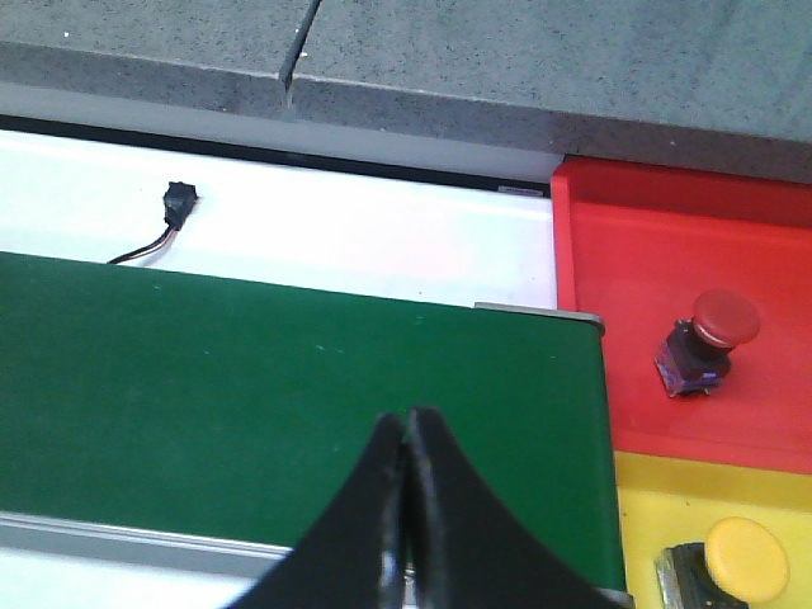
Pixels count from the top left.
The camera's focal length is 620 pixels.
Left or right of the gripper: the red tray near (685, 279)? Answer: right
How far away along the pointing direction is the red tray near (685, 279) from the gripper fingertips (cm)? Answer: about 36.2 cm
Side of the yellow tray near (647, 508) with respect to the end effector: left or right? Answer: right
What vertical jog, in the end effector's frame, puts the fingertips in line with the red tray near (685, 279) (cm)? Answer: down by 9.2 cm
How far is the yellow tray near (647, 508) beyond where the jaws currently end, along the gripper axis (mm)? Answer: about 211 mm
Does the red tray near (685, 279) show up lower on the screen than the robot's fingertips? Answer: no
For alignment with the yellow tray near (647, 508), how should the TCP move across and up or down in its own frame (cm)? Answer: right by 14.3 cm; down by 18.4 cm
